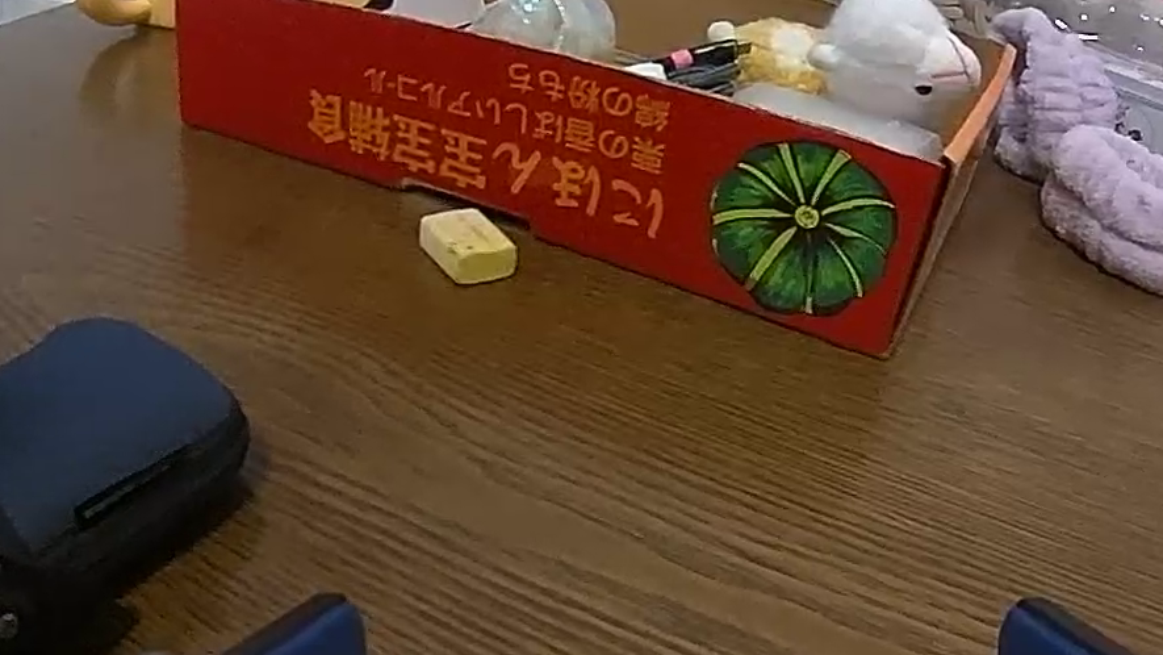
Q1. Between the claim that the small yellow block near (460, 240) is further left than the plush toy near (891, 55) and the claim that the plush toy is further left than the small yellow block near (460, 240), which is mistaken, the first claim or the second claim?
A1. the second claim

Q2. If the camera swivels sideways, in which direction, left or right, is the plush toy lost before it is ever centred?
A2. left

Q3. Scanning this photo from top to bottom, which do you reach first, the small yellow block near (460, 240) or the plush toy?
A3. the plush toy

